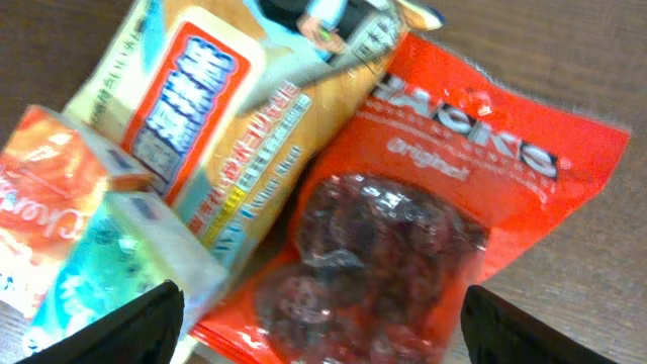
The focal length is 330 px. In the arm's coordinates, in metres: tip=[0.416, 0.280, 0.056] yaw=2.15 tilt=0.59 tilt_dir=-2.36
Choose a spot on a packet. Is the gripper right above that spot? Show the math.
Packet: pixel (459, 167)
Spot straight below the gripper: (329, 286)
Gap right in the picture ≈ 0.046 m
Gap up in the picture ≈ 0.044 m
Picture right, in the arm's axes = (cos(yaw), sin(yaw)) = (cos(2.15), sin(2.15)) = (-0.547, 0.837)
Picture up, in the arm's axes = (-sin(yaw), cos(yaw)) = (-0.837, -0.547)
Move = gap right * picture right + gap up * picture up = 0.046 * (-0.547, 0.837) + 0.044 * (-0.837, -0.547) = (-0.062, 0.014) m
Goal = tip + move = (0.416, 0.280) + (-0.062, 0.014) = (0.354, 0.294) m
Distance to move = sqrt((-0.062)^2 + 0.014^2) = 0.064 m
Lined up (within 0.02 m)? 0.064 >= 0.02, so no
